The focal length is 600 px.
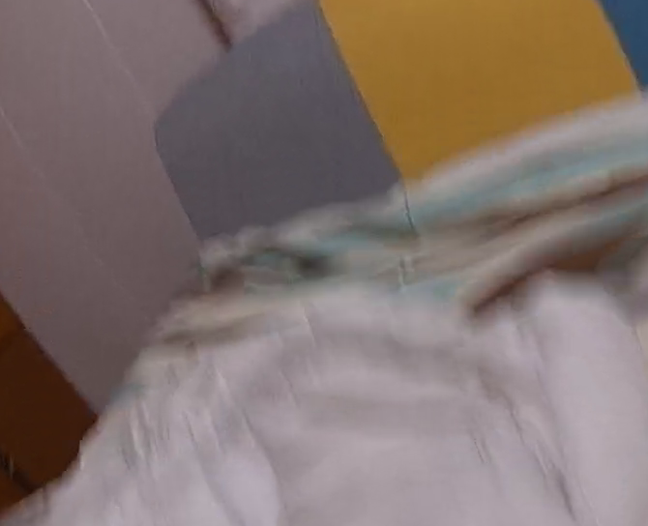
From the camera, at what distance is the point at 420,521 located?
0.203 m

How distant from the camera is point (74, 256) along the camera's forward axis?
1.562 m

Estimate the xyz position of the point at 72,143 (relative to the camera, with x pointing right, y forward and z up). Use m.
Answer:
(-0.651, 1.413, 0.325)

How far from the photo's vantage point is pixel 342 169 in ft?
3.024

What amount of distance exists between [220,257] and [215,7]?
0.512 m

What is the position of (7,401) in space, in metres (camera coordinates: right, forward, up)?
(-0.947, 1.540, -0.335)

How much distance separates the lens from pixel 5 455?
1446mm

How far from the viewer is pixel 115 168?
1.411 m

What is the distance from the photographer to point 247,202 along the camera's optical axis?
994 mm

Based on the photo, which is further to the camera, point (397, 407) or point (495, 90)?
point (495, 90)

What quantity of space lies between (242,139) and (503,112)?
1.375ft

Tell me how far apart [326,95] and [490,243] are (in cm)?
40.6

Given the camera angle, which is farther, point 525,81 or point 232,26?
point 232,26

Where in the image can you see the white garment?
[383, 518]

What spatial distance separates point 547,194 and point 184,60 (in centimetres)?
87.3

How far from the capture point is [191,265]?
4.818ft

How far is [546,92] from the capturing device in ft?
2.610

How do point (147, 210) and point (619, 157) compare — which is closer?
point (619, 157)
